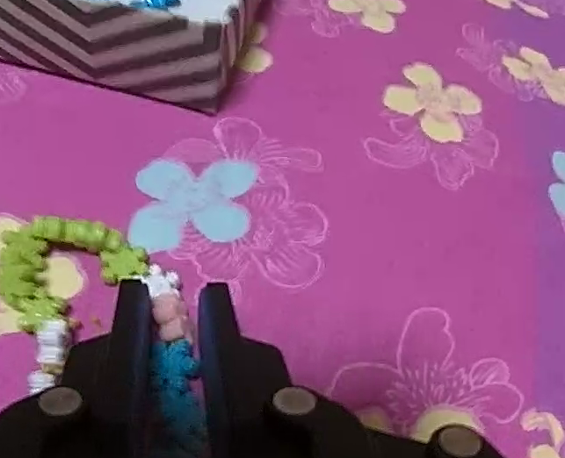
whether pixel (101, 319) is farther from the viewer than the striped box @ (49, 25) no
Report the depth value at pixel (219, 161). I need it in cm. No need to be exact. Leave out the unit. 17
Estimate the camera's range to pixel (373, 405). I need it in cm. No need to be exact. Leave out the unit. 13
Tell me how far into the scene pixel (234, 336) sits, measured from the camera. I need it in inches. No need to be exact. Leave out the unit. 4
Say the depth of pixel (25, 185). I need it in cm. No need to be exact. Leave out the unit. 15
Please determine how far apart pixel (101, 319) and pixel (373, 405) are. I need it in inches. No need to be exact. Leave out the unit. 3
